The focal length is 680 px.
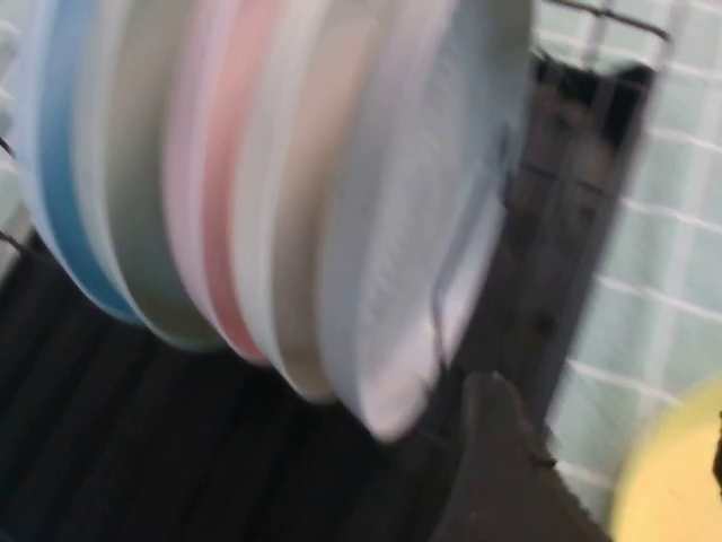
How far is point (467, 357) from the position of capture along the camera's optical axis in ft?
1.118

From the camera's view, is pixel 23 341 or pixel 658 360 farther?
pixel 23 341

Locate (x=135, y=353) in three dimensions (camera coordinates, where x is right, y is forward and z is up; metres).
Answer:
(-0.119, 0.376, -0.040)

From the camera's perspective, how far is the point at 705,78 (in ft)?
1.265

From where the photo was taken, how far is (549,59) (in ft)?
1.309

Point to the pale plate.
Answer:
[451, 168]

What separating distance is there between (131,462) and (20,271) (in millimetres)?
141

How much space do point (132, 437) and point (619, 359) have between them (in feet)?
0.821

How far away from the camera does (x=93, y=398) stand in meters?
0.370

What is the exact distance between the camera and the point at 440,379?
12.86 inches

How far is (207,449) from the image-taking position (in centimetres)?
34.8

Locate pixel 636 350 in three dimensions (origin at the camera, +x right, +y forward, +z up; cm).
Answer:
(13.9, 33.8, -3.5)

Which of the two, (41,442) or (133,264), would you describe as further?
(41,442)

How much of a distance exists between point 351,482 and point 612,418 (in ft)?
0.419

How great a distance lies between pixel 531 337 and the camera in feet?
1.113

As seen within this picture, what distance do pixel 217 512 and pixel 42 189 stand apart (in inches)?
7.40

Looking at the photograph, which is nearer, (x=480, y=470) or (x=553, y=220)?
(x=480, y=470)

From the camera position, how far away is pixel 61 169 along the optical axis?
0.212m
